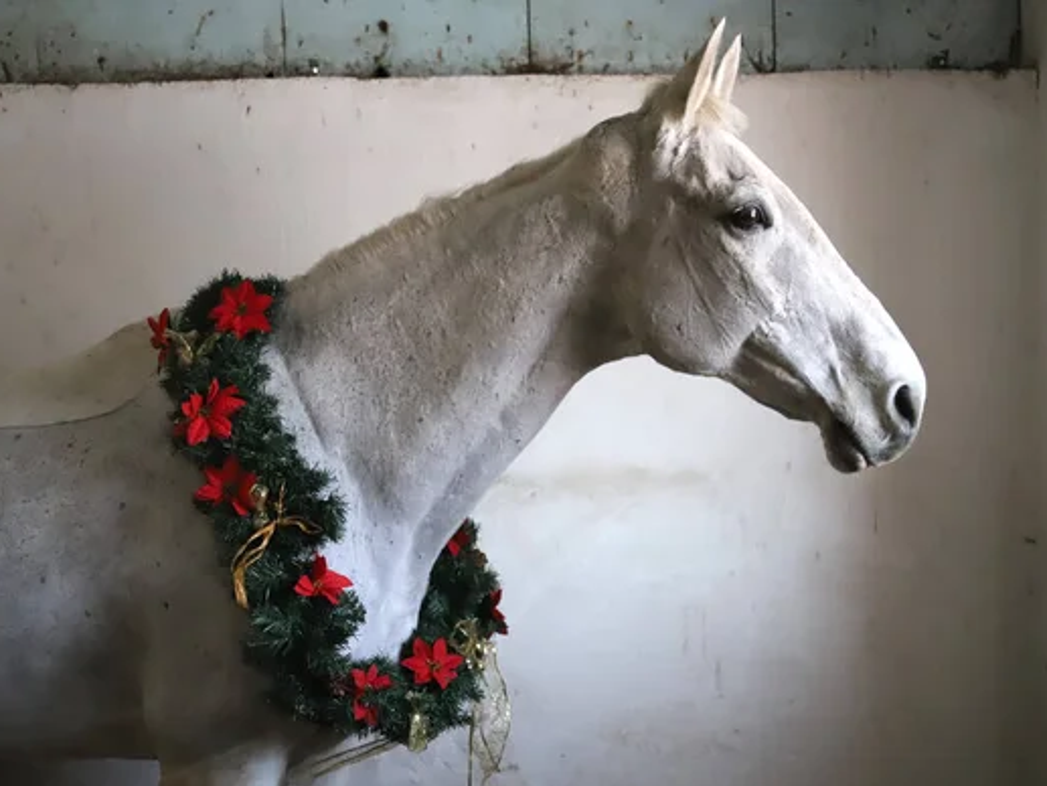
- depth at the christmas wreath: 2.13m
